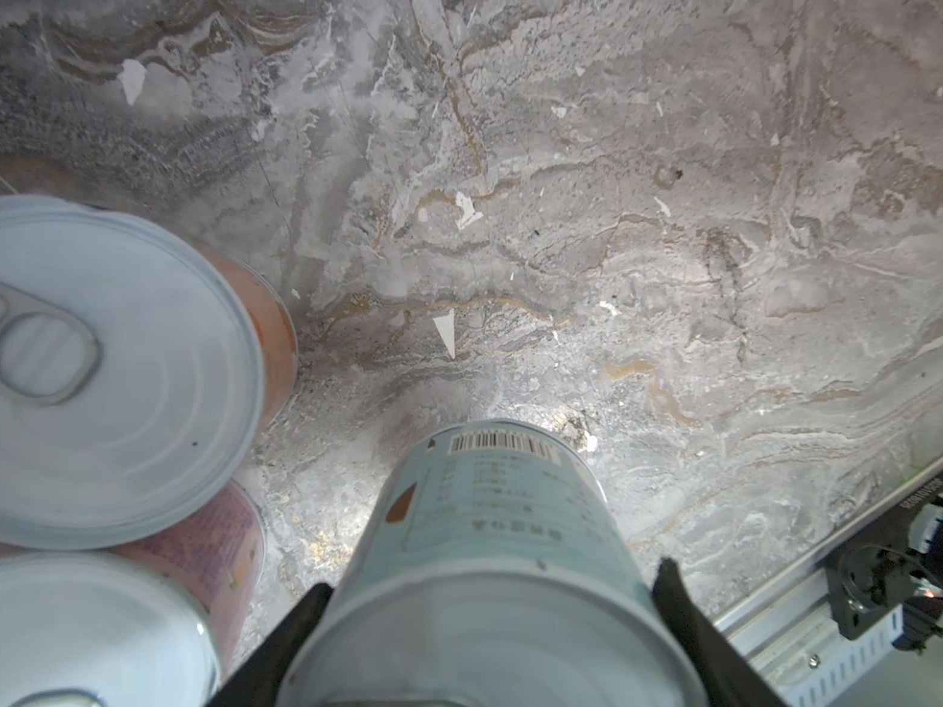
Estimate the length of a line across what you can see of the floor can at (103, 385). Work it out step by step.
Real size ≈ 7.4 cm
Edges: (103, 211), (103, 546)
Apparent size = 546 − 211 = 335 px
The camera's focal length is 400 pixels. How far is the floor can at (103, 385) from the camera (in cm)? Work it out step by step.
Depth = focal length × real size ÷ apparent size = 400 × 7.4 ÷ 335 = 8.8 cm
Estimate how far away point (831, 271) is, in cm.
24.7
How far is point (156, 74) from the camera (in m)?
0.136
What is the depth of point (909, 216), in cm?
26.2
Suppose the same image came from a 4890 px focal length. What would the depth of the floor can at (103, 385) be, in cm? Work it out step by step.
Depth = focal length × real size ÷ apparent size = 4890 × 7.4 ÷ 335 = 108.0 cm
